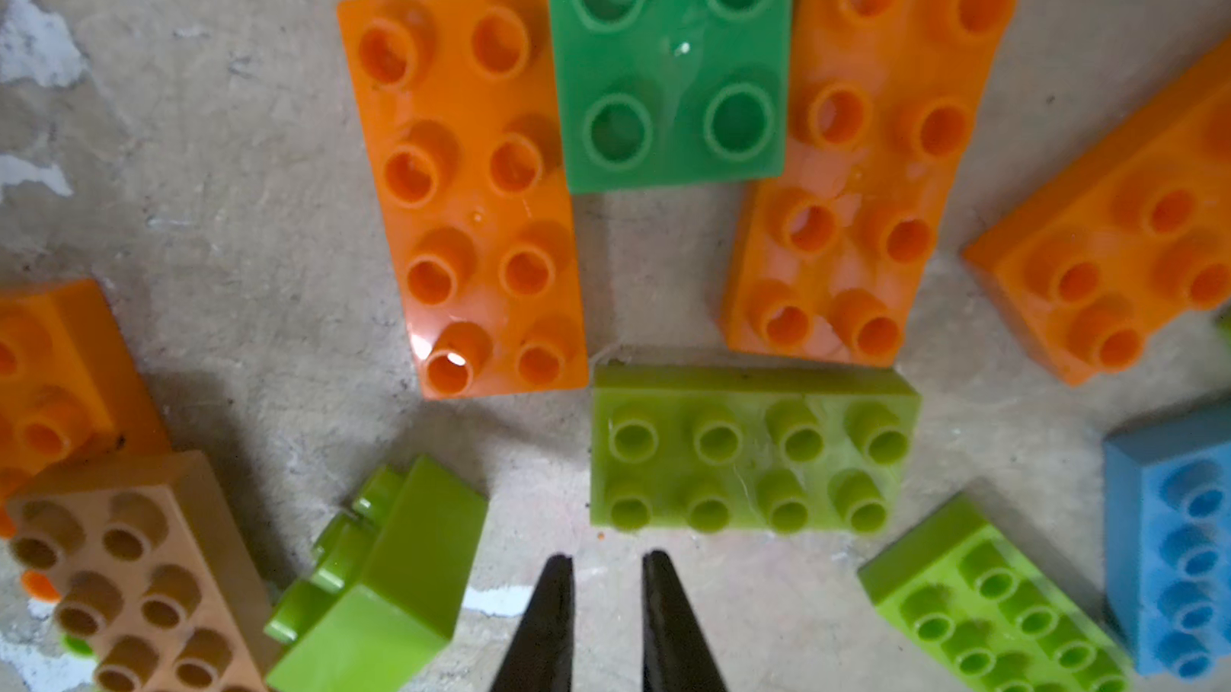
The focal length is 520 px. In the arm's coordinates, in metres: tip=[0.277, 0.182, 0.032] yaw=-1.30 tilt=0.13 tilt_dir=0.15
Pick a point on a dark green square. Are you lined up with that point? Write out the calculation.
Dark green square: pixel (668, 46)
Spot straight below the gripper: (606, 539)
Error right in the image ≈ 0.007 m
Error up in the image ≈ 0.085 m
Image right, in the arm's axes = (cos(yaw), sin(yaw)) = (cos(-1.30), sin(-1.30)) = (0.267, -0.964)
Image up, in the arm's axes = (-sin(yaw), cos(yaw)) = (0.964, 0.267)
Move = error right × image right + error up × image up = 0.007 × (0.267, -0.964) + 0.085 × (0.964, 0.267) = (0.084, 0.016) m
Target = tip + move = (0.277, 0.182) + (0.084, 0.016) = (0.361, 0.198) m
Length of the move = √(0.084² + 0.016²) = 0.086 m
Lined up (within 0.02 m)? 0.086 ≥ 0.02, so no
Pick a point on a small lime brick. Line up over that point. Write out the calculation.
Small lime brick: pixel (382, 595)
Spot straight below the gripper: (606, 539)
Error right in the image ≈ -0.038 m
Error up in the image ≈ 0.005 m (measured in the arm's xy plane; from this camera angle, the point appears below the landing spot)
Image right, in the arm's axes = (cos(yaw), sin(yaw)) = (cos(-1.30), sin(-1.30)) = (0.267, -0.964)
Image up, in the arm's axes = (-sin(yaw), cos(yaw)) = (0.964, 0.267)
Move = error right × image right + error up × image up = -0.038 × (0.267, -0.964) + 0.005 × (0.964, 0.267) = (-0.005, 0.038) m
Target = tip + move = (0.277, 0.182) + (-0.005, 0.038) = (0.272, 0.220) m
Length of the move = √((-0.005)² + 0.038²) = 0.038 m
Lined up to begin with (within 0.02 m)? 0.038 ≥ 0.02, so no
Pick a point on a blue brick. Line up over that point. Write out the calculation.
Blue brick: pixel (1214, 538)
Spot straight below the gripper: (606, 539)
Error right in the image ≈ 0.130 m
Error up in the image ≈ -0.003 m
Image right, in the arm's axes = (cos(yaw), sin(yaw)) = (cos(-1.30), sin(-1.30)) = (0.267, -0.964)
Image up, in the arm's axes = (-sin(yaw), cos(yaw)) = (0.964, 0.267)
Move = error right × image right + error up × image up = 0.130 × (0.267, -0.964) + (-0.003) × (0.964, 0.267) = (0.032, -0.126) m
Target = tip + move = (0.277, 0.182) + (0.032, -0.126) = (0.309, 0.056) m
Length of the move = √(0.032² + (-0.126)²) = 0.130 m
Lined up to begin with (within 0.02 m)? 0.130 ≥ 0.02, so no
